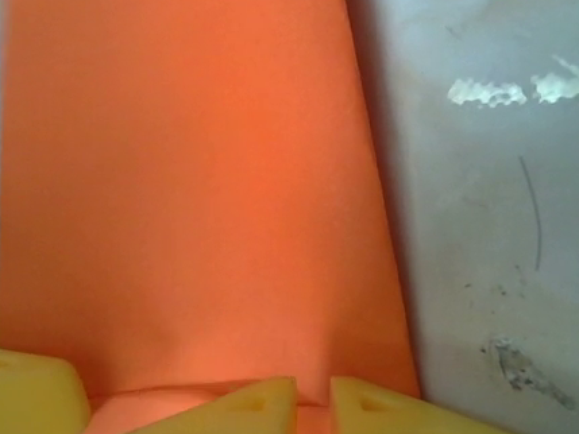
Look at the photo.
How far away does the point at (x=575, y=293) sit from the point where this was shot, in inches?
Close to 2.4 inches.

How far away does the point at (x=329, y=117) sit from the point where this was shot, in inches?
Close to 3.1 inches.

How far away does the point at (x=377, y=34) sit from the point where this was shot, in inches?
Close to 3.0 inches.

How far away does the point at (x=95, y=208) sit from the point where this was shot, in inches?
Close to 4.4 inches.

